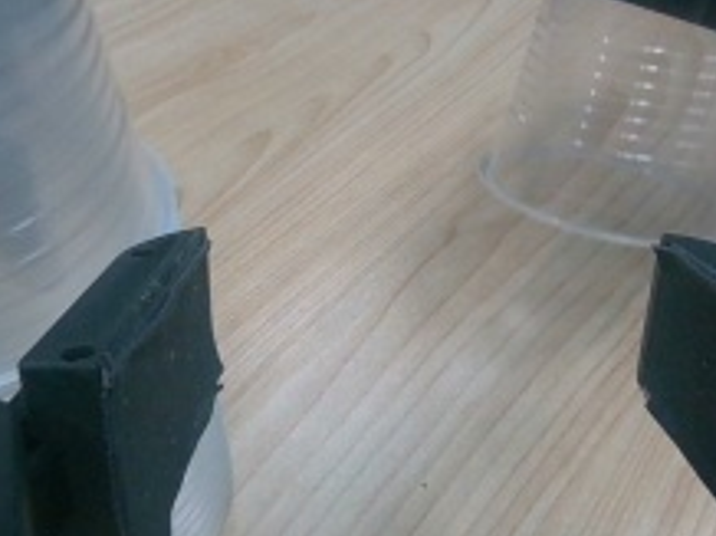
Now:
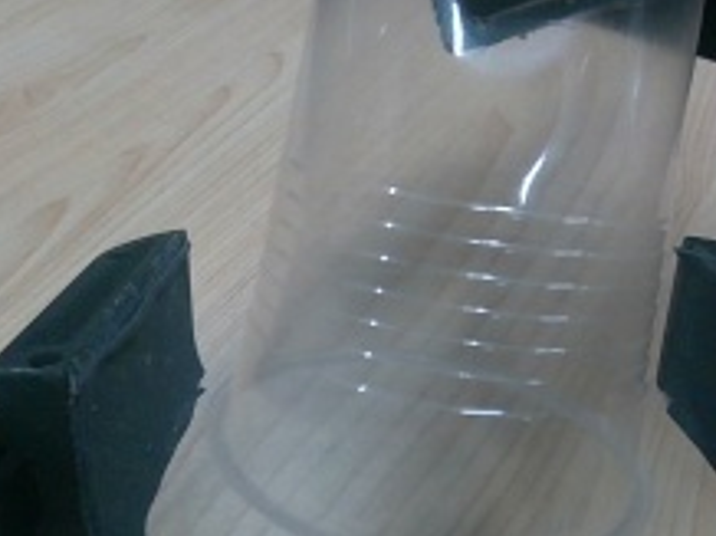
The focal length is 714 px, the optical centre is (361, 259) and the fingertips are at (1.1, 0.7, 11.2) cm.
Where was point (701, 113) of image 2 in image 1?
out of view
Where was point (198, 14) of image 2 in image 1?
out of view
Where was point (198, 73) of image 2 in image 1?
[362, 44]
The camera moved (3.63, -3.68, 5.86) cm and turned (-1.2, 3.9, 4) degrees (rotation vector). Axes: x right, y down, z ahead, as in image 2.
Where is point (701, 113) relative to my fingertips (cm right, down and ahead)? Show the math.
Same point in image 1: out of view, so can't triangulate
Depth ~ 28.7 cm
Right of the camera = (x - centre x) * depth / focal length = (701 - 361) * 28.7 / 714 = 13.7 cm
Down from the camera = (y - centre y) * depth / focal length = (113 - 259) * 28.7 / 714 = -5.9 cm
From the fingertips = (right, down, depth) - fingertips = (13.7, -5.9, 28.7) - (1.1, 0.7, 11.2) = (12.6, -6.6, 17.5) cm
Would the fingertips close on that exact spot? no
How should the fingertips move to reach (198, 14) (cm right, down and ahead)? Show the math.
Same point in image 1: out of view, so can't triangulate
Depth ~ 33.1 cm
Right of the camera = (x - centre x) * depth / focal length = (198 - 361) * 33.1 / 714 = -7.6 cm
Down from the camera = (y - centre y) * depth / focal length = (14 - 259) * 33.1 / 714 = -11.4 cm
From the fingertips = (right, down, depth) - fingertips = (-7.6, -11.4, 33.1) - (1.1, 0.7, 11.2) = (-8.7, -12.1, 21.9) cm
Would the fingertips close on that exact spot? no
